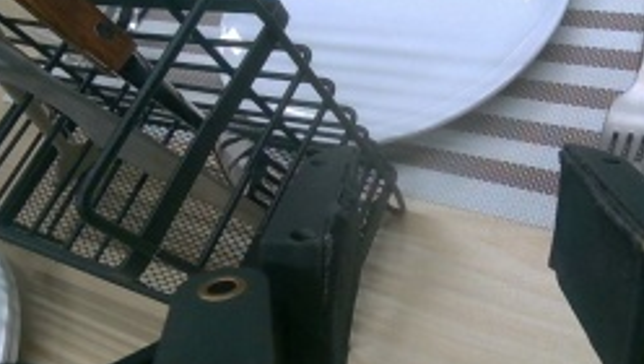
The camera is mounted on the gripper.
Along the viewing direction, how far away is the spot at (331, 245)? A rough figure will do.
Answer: 0.08 m
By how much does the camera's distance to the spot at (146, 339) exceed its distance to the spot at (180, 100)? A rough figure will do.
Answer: 0.08 m
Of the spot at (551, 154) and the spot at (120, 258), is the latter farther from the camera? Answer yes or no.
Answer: yes
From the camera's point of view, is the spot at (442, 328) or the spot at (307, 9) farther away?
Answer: the spot at (307, 9)
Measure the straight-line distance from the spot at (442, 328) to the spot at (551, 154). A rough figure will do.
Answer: 0.09 m
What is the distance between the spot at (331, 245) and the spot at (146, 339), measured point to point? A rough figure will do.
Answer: 0.23 m
